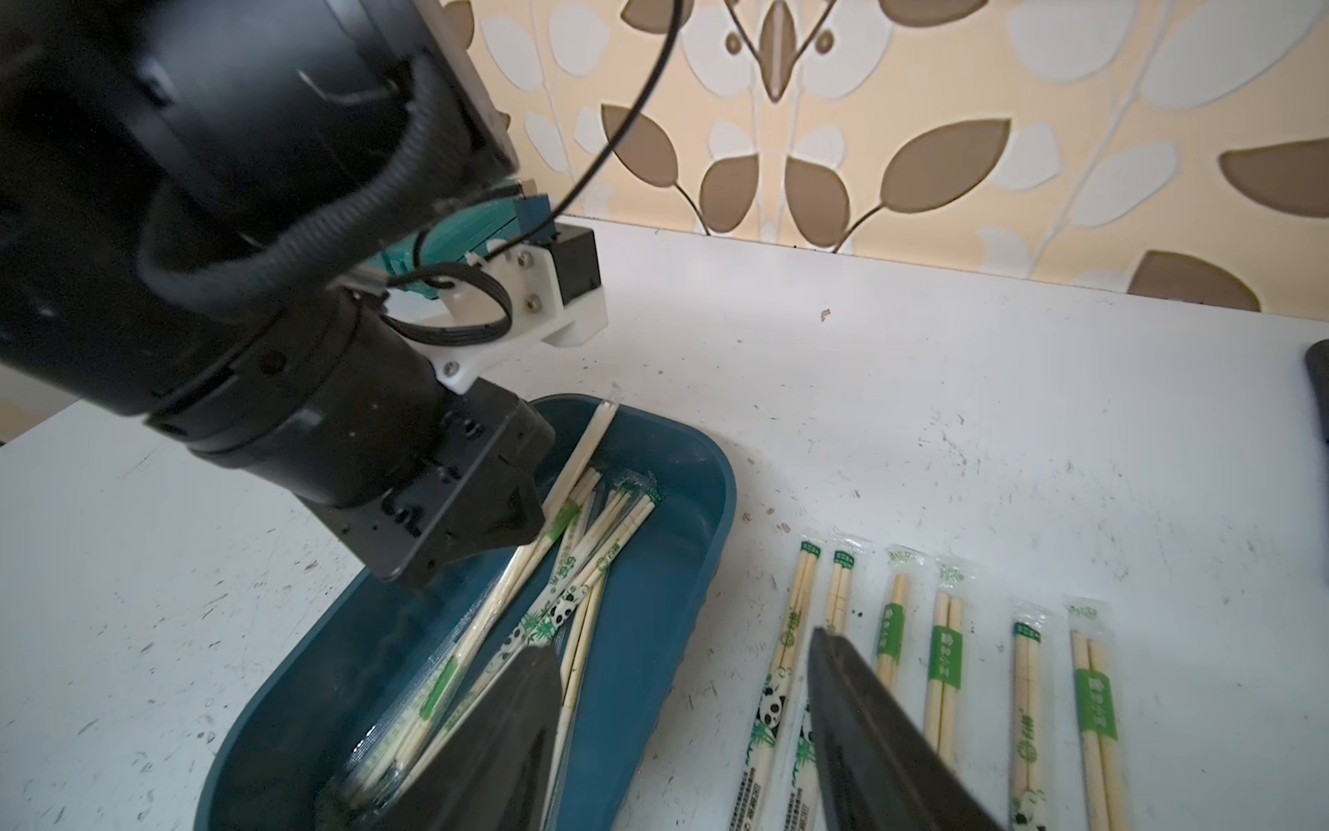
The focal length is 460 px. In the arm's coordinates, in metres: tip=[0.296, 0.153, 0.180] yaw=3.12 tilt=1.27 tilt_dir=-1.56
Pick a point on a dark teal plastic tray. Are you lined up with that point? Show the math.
Dark teal plastic tray: at (311, 711)
Spot straight below the gripper: (715, 812)
Gap right in the image ≈ -0.193 m
Gap up in the image ≈ 0.031 m
Image right, in the arm's axes = (cos(yaw), sin(yaw)) = (cos(3.12), sin(3.12)) = (-1.000, 0.022)
Image up, in the arm's axes = (-sin(yaw), cos(yaw)) = (-0.022, -1.000)
Move = gap right × image right + gap up × image up = -0.193 × (-1.000, 0.022) + 0.031 × (-0.022, -1.000) = (0.192, -0.035) m
Goal = tip + move = (0.296, 0.153) + (0.192, -0.035) = (0.488, 0.118) m
Length of the move = √(0.192² + (-0.035)²) = 0.195 m
Lined up (within 0.02 m)? 0.195 ≥ 0.02, so no
